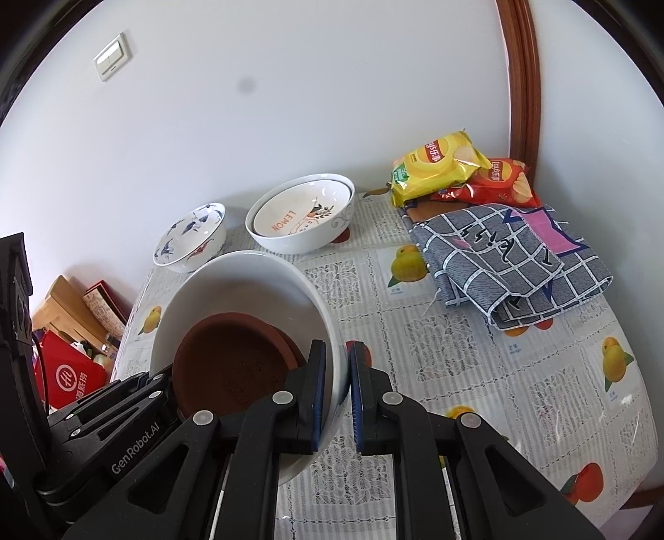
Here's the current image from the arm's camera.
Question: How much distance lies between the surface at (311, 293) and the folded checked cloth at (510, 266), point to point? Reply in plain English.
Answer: approx 28.9 cm

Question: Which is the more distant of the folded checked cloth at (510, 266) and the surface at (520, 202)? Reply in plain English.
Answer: It's the surface at (520, 202).

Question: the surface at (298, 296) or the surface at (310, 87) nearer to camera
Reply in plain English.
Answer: The surface at (298, 296).

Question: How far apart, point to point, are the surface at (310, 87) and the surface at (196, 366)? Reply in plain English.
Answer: They're about 47.9 cm apart.

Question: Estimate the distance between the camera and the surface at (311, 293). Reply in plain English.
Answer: It's about 10.9 cm away.

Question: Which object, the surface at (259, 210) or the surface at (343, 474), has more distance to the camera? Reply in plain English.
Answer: The surface at (259, 210) is more distant.

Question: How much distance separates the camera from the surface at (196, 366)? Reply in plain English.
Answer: Depth: 11.7 cm.

